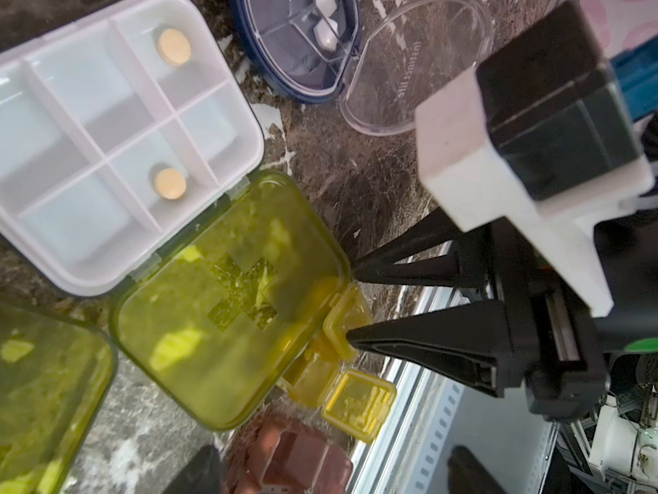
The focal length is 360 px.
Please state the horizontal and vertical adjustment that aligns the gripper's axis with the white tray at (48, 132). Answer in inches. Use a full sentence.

The sideways and vertical offset from the gripper's axis to the white tray at (48, 132) is 3.3 in left and 2.8 in up.

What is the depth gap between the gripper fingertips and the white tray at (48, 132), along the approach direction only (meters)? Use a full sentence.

The approach-axis offset between the TCP and the white tray at (48, 132) is 0.047 m.

